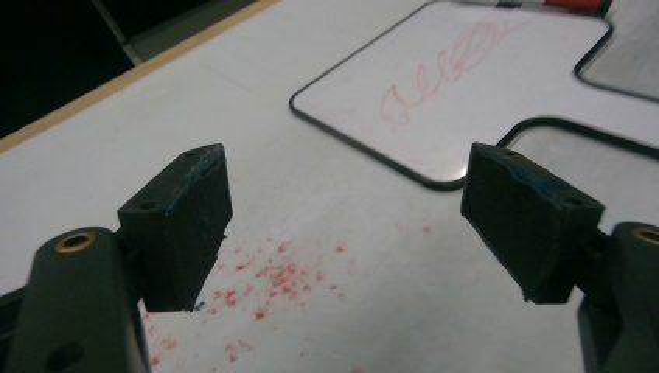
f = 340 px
(1) dist the board at pixel [459, 86] to the point at [179, 76]?
Solution: 28.4 cm
(2) Estimate the distance from the camera to the point at [320, 34].
Solution: 34.8 cm
(3) How far is the point at [193, 52] to the point at [314, 41]?
Solution: 15.5 cm
(4) the point at [179, 76] or the board at pixel [459, 86] nearer to camera
Solution: the board at pixel [459, 86]
(5) How far is the point at [199, 268] to the point at [30, 196]?
Solution: 27.9 cm
(6) How far into the scene is the point at [30, 196], counting from the camera?
Solution: 26.9 cm
